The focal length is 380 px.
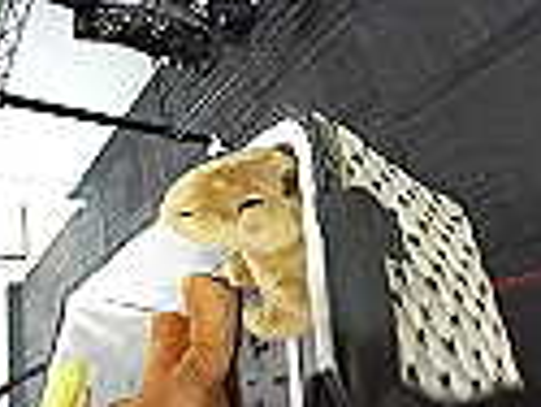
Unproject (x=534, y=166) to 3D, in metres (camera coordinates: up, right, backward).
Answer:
(0.056, 0.401, -0.553)

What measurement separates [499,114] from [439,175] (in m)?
0.135

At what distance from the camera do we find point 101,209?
1.883m

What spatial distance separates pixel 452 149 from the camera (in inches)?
25.53

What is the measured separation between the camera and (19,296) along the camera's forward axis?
9.552 feet

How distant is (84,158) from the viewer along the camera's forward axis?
5.482ft

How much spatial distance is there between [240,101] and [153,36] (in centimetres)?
36.0

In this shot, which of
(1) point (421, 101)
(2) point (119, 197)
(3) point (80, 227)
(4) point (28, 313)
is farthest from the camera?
(4) point (28, 313)

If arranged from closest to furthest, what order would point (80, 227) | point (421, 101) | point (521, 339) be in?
1. point (521, 339)
2. point (421, 101)
3. point (80, 227)

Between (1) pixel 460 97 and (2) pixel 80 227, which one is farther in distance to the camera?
(2) pixel 80 227

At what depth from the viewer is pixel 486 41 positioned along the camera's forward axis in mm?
614

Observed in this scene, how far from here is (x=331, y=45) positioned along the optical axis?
2.836ft

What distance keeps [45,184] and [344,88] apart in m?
1.499

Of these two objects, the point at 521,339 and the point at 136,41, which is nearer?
the point at 521,339

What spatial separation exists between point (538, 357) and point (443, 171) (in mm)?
322

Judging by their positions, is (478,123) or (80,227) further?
(80,227)

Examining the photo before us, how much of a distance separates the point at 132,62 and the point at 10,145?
0.606 meters

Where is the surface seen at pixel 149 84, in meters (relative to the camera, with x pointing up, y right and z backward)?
(0.426, -0.432, -1.376)

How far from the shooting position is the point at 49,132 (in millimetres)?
1467

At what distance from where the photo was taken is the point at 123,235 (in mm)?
1670

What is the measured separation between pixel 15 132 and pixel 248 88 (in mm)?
931

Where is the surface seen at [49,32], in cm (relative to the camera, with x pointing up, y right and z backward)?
(48.4, -62.3, -109.8)

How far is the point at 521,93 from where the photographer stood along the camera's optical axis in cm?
57.2
